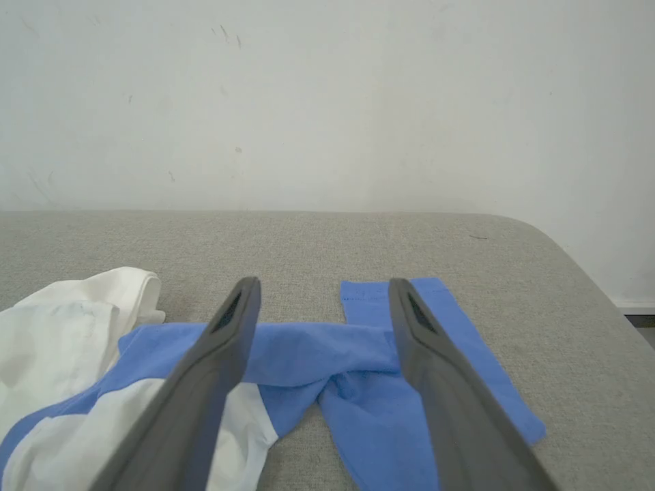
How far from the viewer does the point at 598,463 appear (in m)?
0.202

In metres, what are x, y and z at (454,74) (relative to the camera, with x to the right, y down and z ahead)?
(0.177, -0.240, 0.466)

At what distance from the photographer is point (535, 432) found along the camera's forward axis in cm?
21.0

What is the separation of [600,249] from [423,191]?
387 millimetres

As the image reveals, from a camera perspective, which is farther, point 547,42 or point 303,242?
point 547,42

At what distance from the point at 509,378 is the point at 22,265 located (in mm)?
467

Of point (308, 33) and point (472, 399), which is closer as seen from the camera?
point (472, 399)

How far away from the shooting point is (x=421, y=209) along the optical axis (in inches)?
23.55

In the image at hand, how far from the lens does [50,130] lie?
1.758 ft

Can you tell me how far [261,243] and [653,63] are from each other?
59.6 centimetres

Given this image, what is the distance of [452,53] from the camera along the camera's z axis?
1.478 feet

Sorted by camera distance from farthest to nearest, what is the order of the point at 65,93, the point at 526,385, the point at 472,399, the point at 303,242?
1. the point at 65,93
2. the point at 303,242
3. the point at 526,385
4. the point at 472,399

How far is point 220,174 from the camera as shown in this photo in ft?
1.876

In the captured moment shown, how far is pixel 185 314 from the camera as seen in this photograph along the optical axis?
28.1 cm

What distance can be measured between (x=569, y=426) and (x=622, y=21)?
51.5 cm

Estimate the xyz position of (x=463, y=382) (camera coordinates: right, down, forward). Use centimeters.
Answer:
(2.9, 2.9, 7.0)

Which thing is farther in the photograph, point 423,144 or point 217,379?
point 423,144

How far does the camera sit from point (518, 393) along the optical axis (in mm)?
238

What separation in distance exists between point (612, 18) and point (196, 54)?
22.04 inches

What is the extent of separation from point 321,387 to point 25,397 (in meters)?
0.188

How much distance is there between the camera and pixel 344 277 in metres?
0.331

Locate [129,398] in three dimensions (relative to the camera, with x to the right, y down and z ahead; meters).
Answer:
(-0.093, 0.072, 0.155)

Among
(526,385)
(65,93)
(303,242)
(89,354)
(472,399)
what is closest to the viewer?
(472,399)
